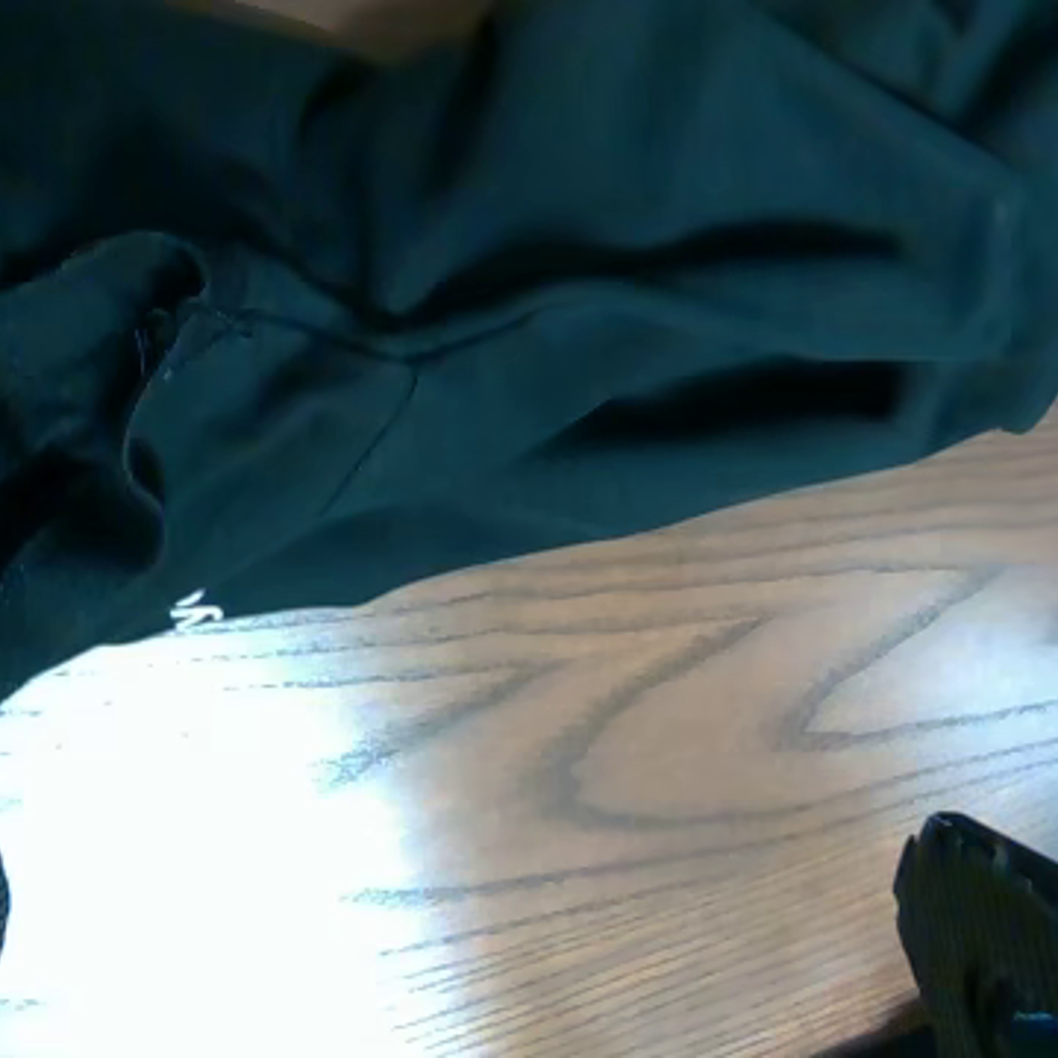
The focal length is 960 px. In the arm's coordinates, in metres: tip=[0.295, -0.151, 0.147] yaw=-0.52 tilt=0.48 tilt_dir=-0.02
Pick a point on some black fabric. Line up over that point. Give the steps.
Black fabric: at (66, 312)
Where the gripper would land: (201, 551)
Error right in the picture ~ -0.024 m
Error up in the picture ~ 0.052 m
Picture right, in the arm's axes = (cos(yaw), sin(yaw)) = (cos(-0.52), sin(-0.52)) = (0.868, -0.497)
Picture up, in the arm's axes = (-sin(yaw), cos(yaw)) = (0.497, 0.868)
Move = error right * picture right + error up * picture up = -0.024 * (0.868, -0.497) + 0.052 * (0.497, 0.868) = (0.005, 0.057) m
New position = tip + move = (0.295, -0.151) + (0.005, 0.057) = (0.300, -0.094) m
Distance to move = sqrt(0.005**2 + 0.057**2) = 0.057 m
Lined up already (within 0.02 m)? 0.057 >= 0.02, so no
